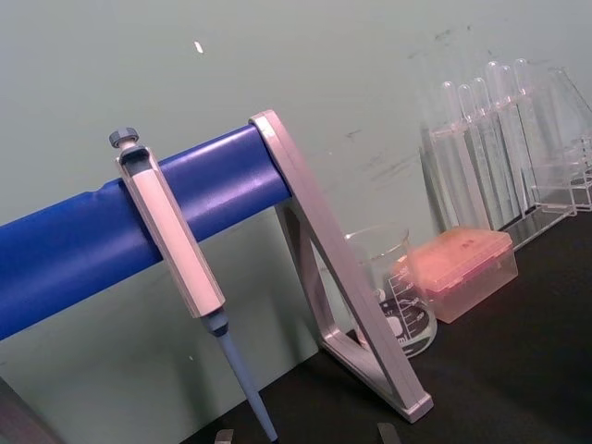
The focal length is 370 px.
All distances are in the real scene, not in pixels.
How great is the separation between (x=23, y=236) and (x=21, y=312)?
50 mm

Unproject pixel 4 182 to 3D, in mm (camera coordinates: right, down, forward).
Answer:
(-280, -32, 344)

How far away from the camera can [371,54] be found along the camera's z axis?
1.516ft

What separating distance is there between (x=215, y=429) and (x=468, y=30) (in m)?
0.631

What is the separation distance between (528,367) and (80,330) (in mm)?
450

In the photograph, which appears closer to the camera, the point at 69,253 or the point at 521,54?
the point at 69,253

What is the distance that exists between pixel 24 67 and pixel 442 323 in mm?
502

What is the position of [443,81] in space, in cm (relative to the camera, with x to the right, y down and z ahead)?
(20.6, -19.0, 51.2)

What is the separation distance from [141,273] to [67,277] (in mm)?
158

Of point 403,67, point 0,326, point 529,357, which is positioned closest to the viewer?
point 0,326

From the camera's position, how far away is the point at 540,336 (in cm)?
35.2

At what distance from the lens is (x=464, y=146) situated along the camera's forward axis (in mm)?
510

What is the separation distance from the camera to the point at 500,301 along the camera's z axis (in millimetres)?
414

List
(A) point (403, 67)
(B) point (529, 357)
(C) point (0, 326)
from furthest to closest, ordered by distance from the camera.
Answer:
(A) point (403, 67), (B) point (529, 357), (C) point (0, 326)

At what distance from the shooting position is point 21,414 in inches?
13.52

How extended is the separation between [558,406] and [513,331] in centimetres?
8.8

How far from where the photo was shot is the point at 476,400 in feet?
1.053

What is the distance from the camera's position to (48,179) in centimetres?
35.6

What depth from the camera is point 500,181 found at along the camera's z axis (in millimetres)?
542

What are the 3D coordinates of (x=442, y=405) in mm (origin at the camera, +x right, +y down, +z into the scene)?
(131, 171, 327)

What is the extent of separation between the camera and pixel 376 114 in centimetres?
47.7

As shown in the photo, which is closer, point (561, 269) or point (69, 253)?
point (69, 253)

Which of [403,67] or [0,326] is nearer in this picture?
[0,326]
